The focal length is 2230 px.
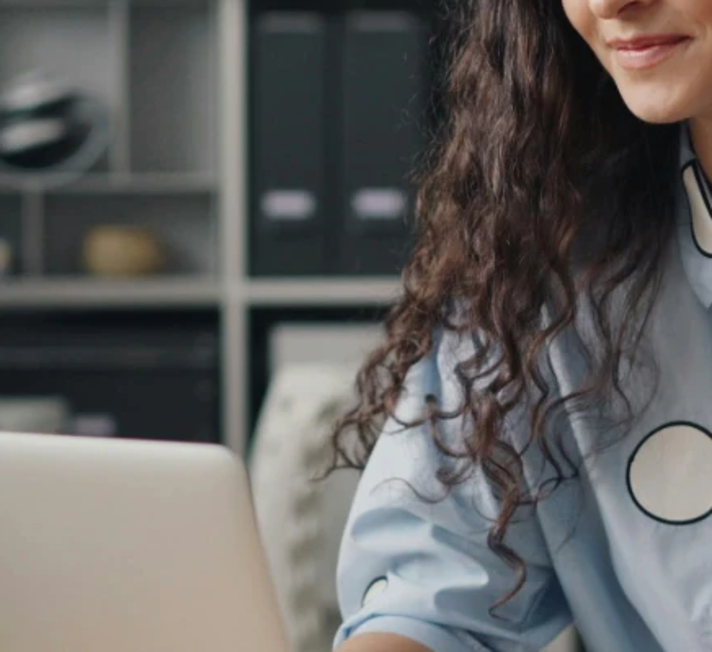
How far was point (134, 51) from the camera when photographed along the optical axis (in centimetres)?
369

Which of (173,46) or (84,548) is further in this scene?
(173,46)

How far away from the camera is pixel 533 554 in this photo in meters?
1.54

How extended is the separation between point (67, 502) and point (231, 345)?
7.85ft

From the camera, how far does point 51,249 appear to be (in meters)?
3.73

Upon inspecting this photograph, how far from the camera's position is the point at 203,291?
3.42 metres

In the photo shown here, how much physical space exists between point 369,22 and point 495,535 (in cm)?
195

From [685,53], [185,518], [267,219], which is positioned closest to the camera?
[185,518]

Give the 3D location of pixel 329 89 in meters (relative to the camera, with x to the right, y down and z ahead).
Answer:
(-0.04, -0.36, 3.38)

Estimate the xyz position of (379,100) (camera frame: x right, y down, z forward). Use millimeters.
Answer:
(36, -339, 3351)

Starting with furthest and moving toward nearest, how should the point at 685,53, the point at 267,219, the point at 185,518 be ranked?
the point at 267,219, the point at 685,53, the point at 185,518

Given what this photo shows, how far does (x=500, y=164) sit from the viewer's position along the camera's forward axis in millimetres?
1595

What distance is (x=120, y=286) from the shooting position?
11.3ft

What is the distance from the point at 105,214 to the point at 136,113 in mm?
179

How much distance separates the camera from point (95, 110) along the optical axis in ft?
11.9

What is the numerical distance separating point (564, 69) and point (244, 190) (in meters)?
1.85

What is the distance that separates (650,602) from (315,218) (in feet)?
6.38

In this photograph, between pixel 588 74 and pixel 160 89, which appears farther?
pixel 160 89

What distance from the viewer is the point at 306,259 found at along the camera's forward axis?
3.42 meters

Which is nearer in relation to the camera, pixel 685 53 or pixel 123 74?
pixel 685 53

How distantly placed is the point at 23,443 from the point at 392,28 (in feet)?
7.79

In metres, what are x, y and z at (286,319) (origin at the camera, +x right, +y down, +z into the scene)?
(-0.11, -0.01, 3.50)

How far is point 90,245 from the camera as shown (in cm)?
351
